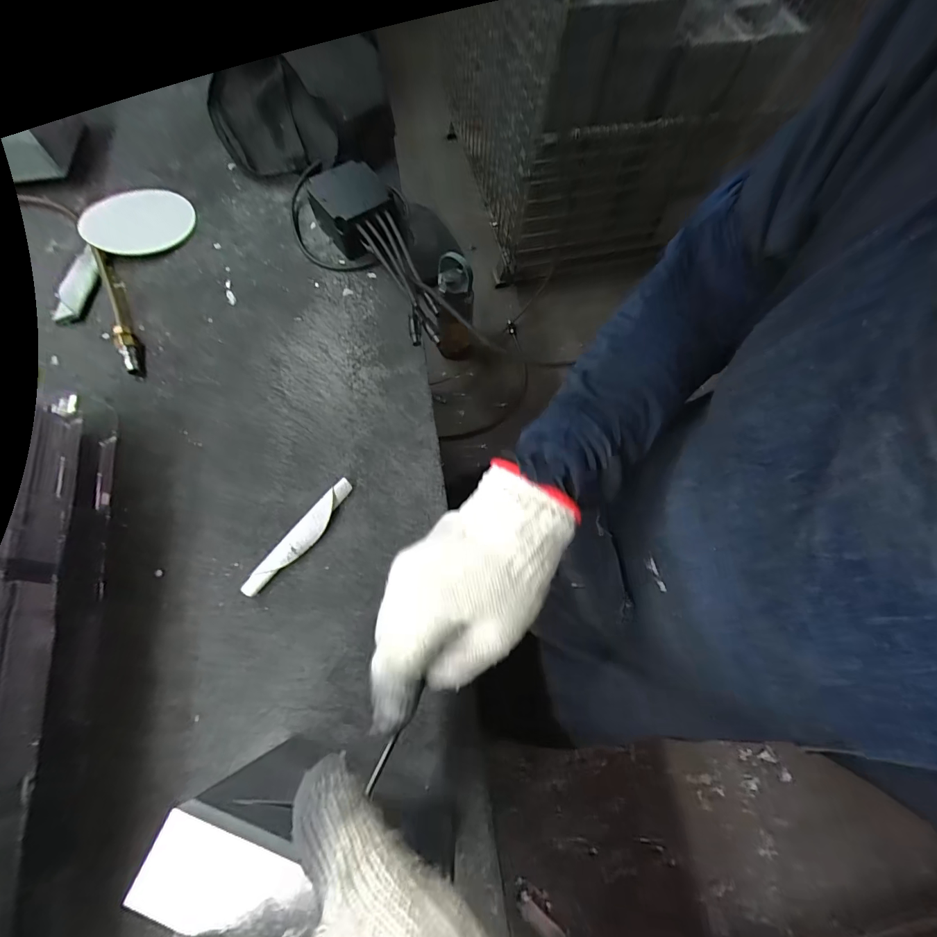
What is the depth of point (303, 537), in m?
0.341
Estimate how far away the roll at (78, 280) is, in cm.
43.9
